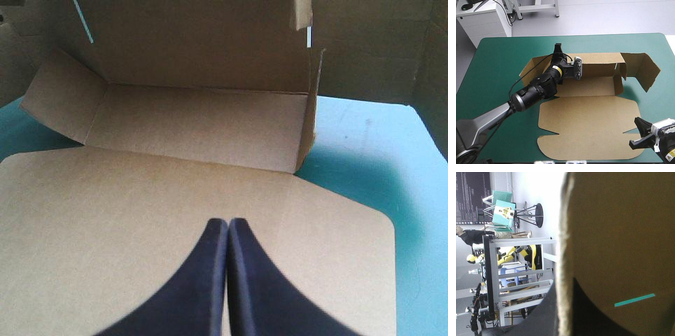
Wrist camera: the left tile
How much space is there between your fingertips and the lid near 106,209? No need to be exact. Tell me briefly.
Roughly 27 centimetres.
